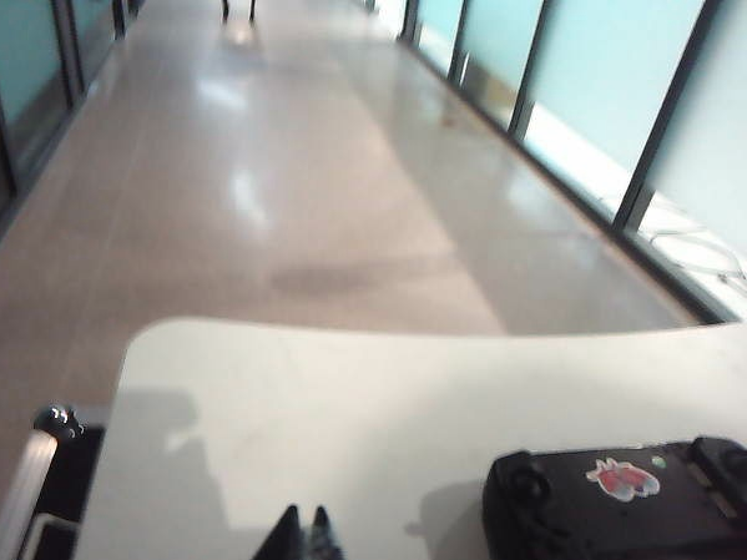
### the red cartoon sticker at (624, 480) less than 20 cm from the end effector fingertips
nope

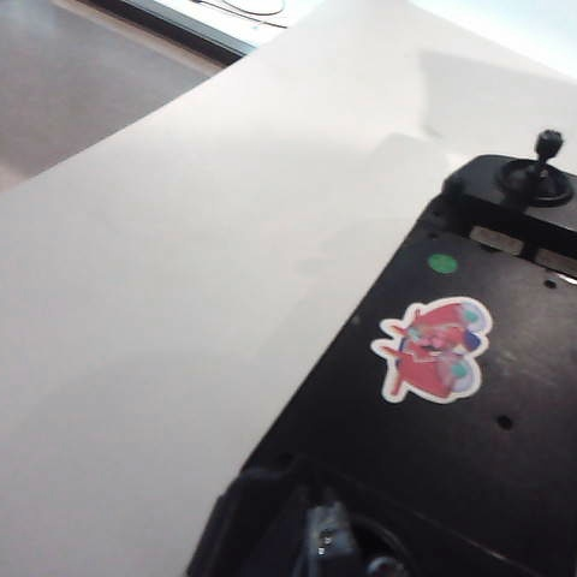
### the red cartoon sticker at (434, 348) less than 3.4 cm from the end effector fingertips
nope

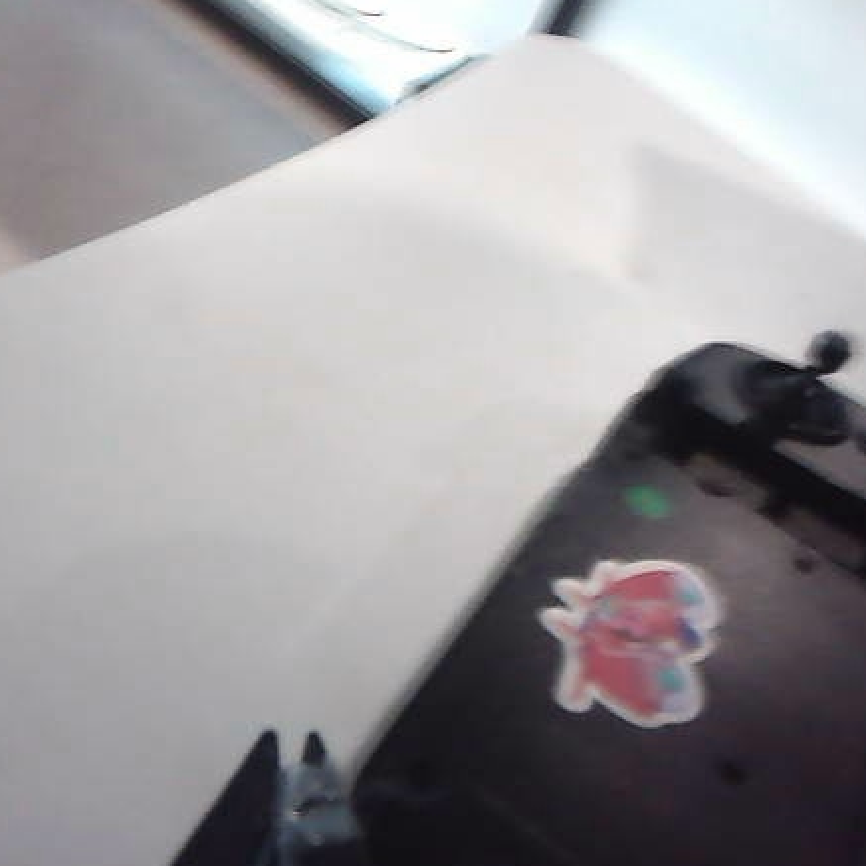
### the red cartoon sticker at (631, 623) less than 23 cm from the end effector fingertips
yep

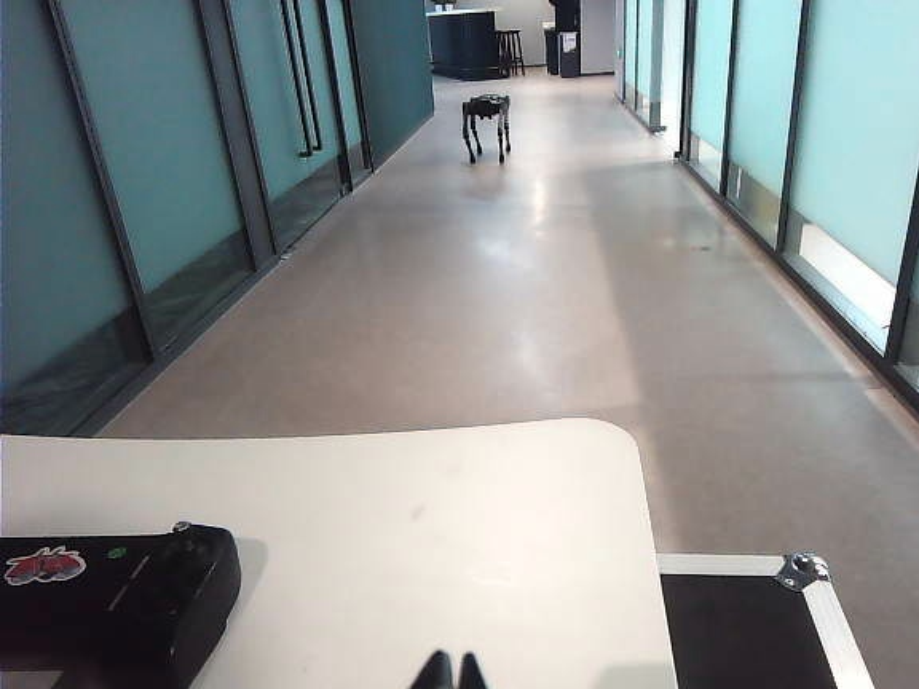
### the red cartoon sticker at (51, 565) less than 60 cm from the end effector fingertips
yep

